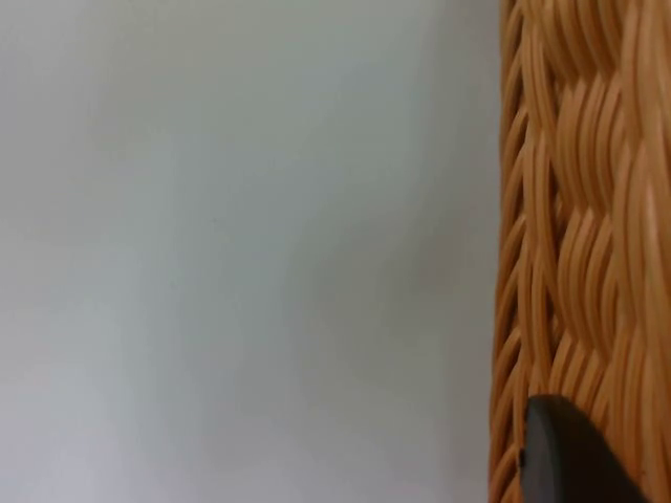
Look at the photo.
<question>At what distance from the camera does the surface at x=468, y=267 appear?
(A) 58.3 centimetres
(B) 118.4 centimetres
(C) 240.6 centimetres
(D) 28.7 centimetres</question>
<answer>(D)</answer>
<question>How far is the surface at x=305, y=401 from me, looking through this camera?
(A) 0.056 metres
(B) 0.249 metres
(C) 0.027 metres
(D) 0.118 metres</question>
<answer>(B)</answer>
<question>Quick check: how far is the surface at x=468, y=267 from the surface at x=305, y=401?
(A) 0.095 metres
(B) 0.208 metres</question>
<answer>(A)</answer>
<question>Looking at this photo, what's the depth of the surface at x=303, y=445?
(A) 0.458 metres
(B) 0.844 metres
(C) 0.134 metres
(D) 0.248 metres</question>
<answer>(D)</answer>
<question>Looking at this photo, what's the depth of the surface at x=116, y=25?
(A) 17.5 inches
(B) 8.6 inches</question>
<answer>(B)</answer>
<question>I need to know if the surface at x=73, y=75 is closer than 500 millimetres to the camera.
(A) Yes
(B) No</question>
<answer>(A)</answer>
